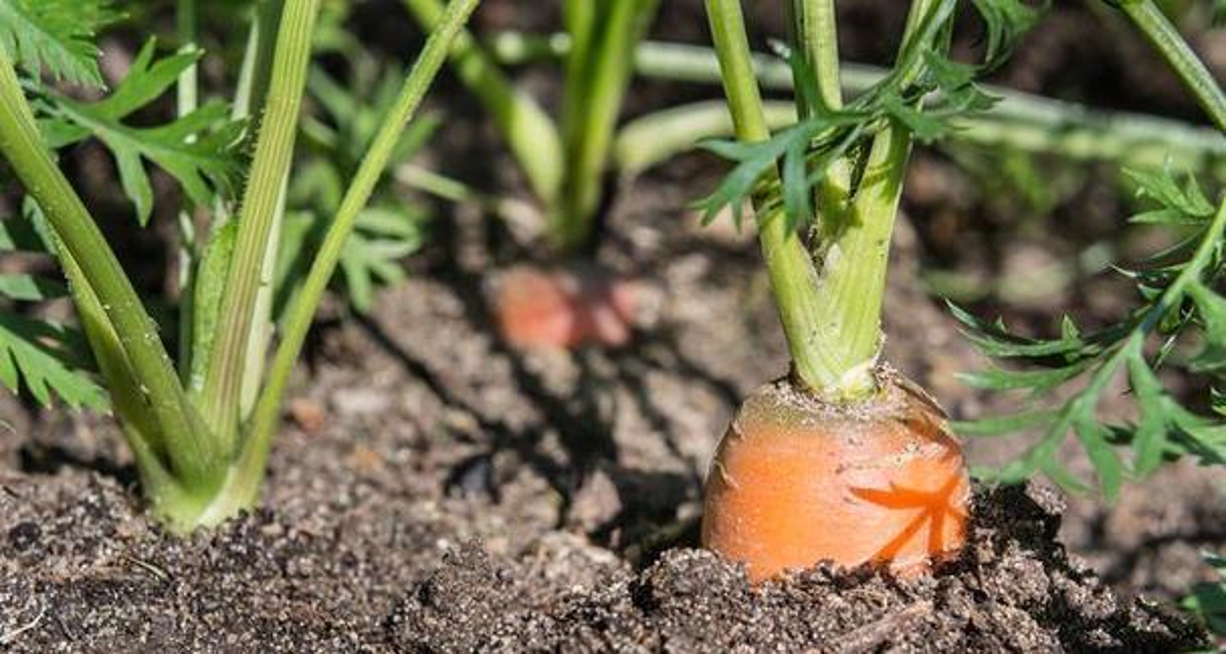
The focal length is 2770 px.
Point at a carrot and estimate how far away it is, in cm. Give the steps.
Location: (837, 483)
Edges: (707, 489), (966, 475)
Size in the image = √((966 − 707)² + (489 − 475)²) = 259 px
Actual size ≈ 4.0 cm
Distance from the camera = focal length × actual size ÷ size in the image = 2770 × 4.0 ÷ 259 = 42.8 cm
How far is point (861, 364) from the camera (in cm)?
42.8
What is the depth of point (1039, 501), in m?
0.44
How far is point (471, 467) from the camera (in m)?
0.52
